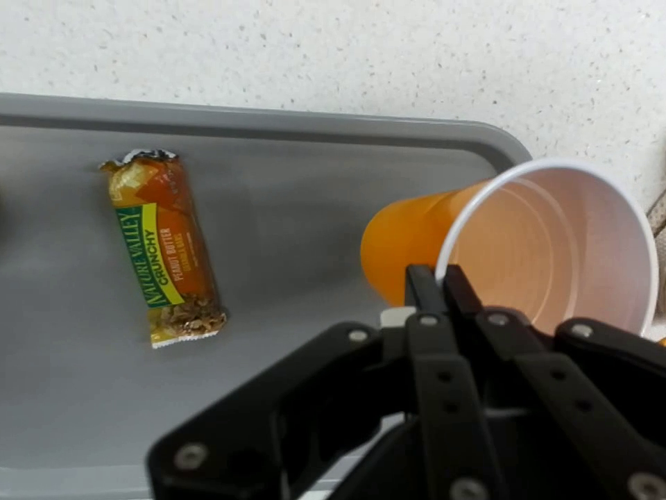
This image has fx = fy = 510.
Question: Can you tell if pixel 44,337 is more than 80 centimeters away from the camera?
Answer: No

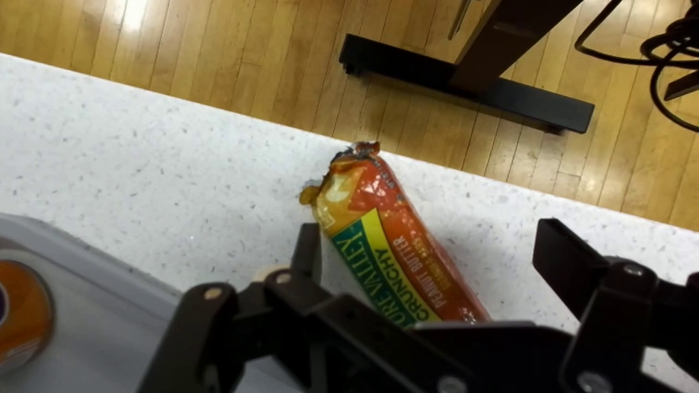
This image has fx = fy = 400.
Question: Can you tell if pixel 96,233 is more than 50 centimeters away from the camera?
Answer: No

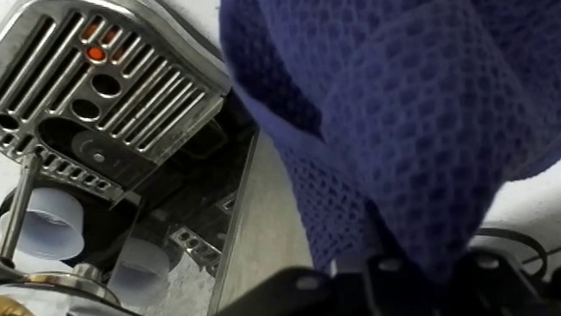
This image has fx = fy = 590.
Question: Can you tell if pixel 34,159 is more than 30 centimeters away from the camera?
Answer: Yes

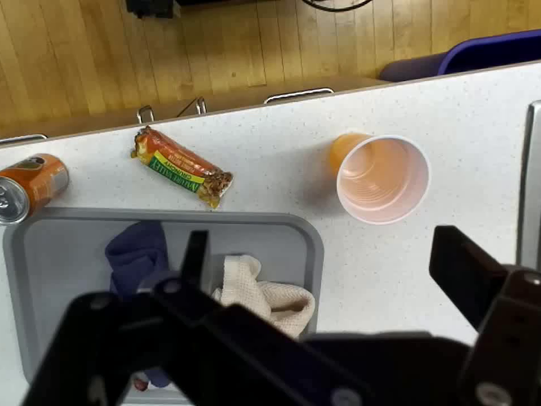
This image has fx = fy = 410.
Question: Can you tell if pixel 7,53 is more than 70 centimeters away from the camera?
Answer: Yes

